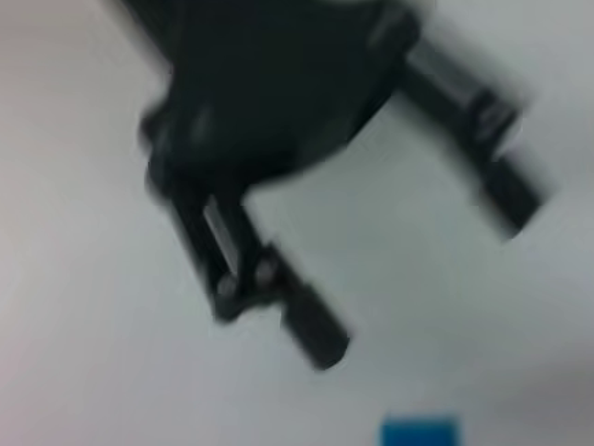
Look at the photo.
Where along the depth axis is the spot at pixel [316, 260], counting from the camera?

Close to 402 mm.

Quick one: depth of the spot at pixel [480, 250]?

The camera is 400 mm from the spot at pixel [480, 250].

Looking at this photo, what's the depth of the spot at pixel [401, 154]?

The camera is 430 mm from the spot at pixel [401, 154].

What's the range from the camera to the spot at pixel [512, 409]?

It's roughly 360 mm from the lens.

What distance is the spot at pixel [166, 254] from the camera at?

I'd estimate 409 mm.

Let me know the depth of the spot at pixel [147, 220].

The camera is 420 mm from the spot at pixel [147, 220].

What is the direct line distance between the spot at pixel [480, 250] and the spot at pixel [512, 409]?

79 mm or so.

Tell me if the spot at pixel [552, 65] is nearer to the camera than 200 mm. Yes or no?

No.

